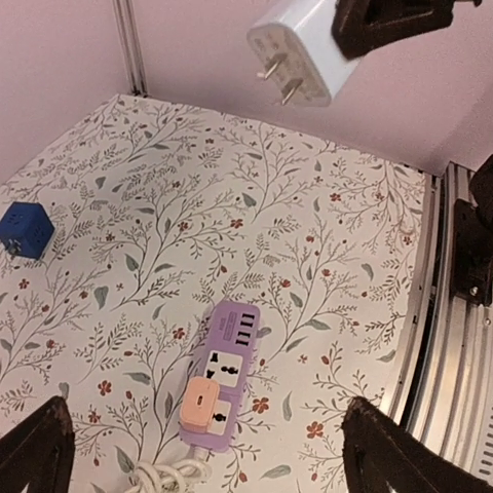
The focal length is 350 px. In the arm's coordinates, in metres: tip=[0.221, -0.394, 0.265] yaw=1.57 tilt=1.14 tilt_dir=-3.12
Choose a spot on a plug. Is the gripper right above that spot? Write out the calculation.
Plug: at (297, 50)
Where the gripper would land: (219, 469)
Offset right in the picture ≈ 0.035 m
Offset up in the picture ≈ 0.104 m
Picture right, in the arm's axes = (cos(yaw), sin(yaw)) = (cos(1.57), sin(1.57)) = (0.001, 1.000)
Picture up, in the arm's axes = (-sin(yaw), cos(yaw)) = (-1.000, 0.001)
Move = offset right × picture right + offset up × picture up = 0.035 × (0.001, 1.000) + 0.104 × (-1.000, 0.001) = (-0.104, 0.035) m
Goal = tip + move = (0.221, -0.394) + (-0.104, 0.035) = (0.117, -0.359) m
Length of the move = √((-0.104)² + 0.035²) = 0.110 m
Lined up (within 0.02 m)? 0.110 ≥ 0.02, so no
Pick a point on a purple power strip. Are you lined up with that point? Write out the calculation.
Purple power strip: at (235, 320)
Where the gripper would land: (219, 469)
Offset right in the picture ≈ 0.019 m
Offset up in the picture ≈ 0.152 m
Picture right, in the arm's axes = (cos(yaw), sin(yaw)) = (cos(1.57), sin(1.57)) = (0.001, 1.000)
Picture up, in the arm's axes = (-sin(yaw), cos(yaw)) = (-1.000, 0.001)
Move = offset right × picture right + offset up × picture up = 0.019 × (0.001, 1.000) + 0.152 × (-1.000, 0.001) = (-0.152, 0.019) m
Goal = tip + move = (0.221, -0.394) + (-0.152, 0.019) = (0.069, -0.375) m
Length of the move = √((-0.152)² + 0.019²) = 0.153 m
Lined up (within 0.02 m)? 0.153 ≥ 0.02, so no
